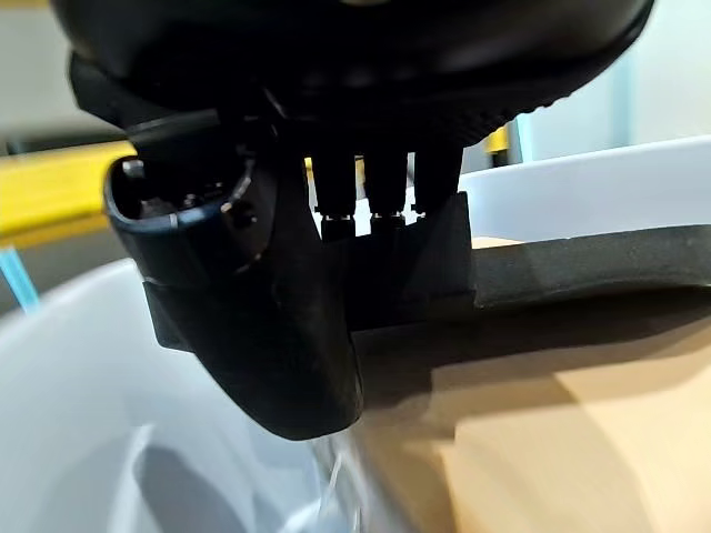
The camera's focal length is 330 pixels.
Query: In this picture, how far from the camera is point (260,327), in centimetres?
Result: About 6.5 cm
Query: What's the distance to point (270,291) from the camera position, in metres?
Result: About 0.062 m
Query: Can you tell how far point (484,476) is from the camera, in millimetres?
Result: About 95 mm
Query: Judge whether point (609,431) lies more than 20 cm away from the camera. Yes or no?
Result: No
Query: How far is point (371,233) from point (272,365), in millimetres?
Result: About 56 mm
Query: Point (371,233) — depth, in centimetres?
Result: About 11.1 cm
